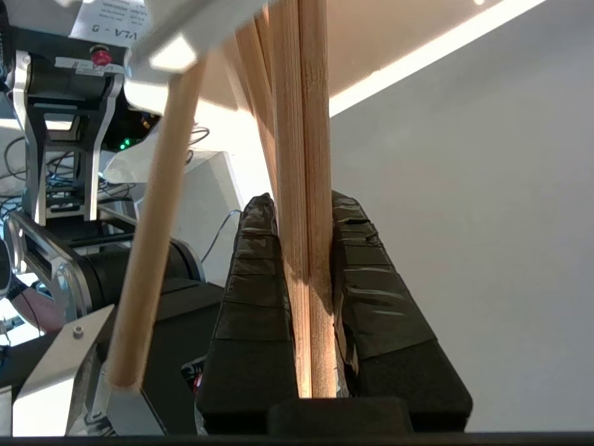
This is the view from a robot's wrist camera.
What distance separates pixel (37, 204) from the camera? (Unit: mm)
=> 636 millimetres.
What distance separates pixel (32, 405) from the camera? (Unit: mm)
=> 338 millimetres.
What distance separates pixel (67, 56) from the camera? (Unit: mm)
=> 527 millimetres.
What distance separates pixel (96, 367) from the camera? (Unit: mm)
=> 398 millimetres.
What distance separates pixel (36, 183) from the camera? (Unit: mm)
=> 634 millimetres.
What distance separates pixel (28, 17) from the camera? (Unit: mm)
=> 441 millimetres.
